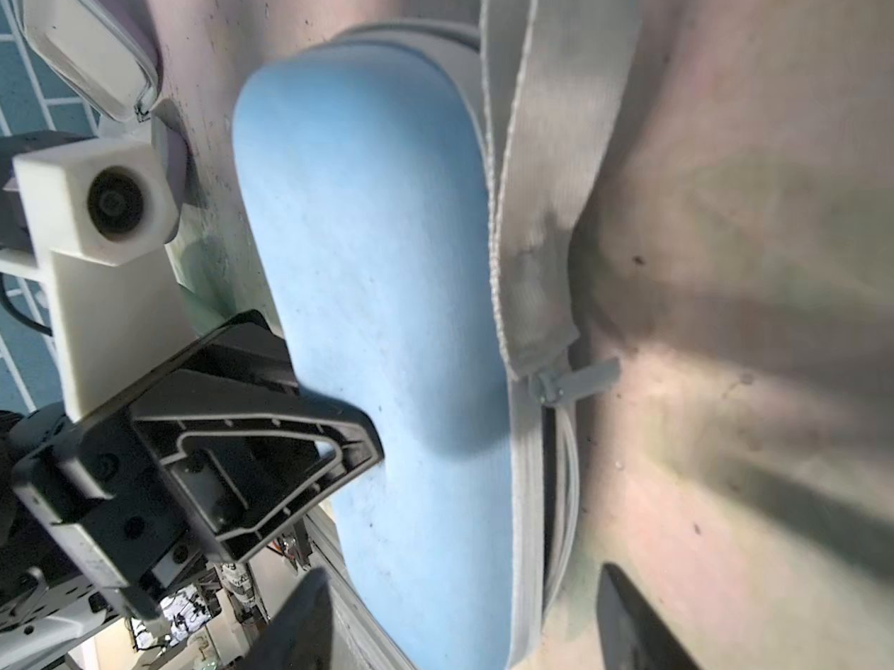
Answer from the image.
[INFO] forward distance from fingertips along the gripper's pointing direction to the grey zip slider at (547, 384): 0.02m
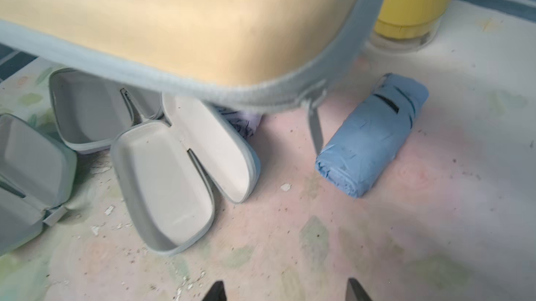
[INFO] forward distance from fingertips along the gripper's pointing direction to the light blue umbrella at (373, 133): 0.18m
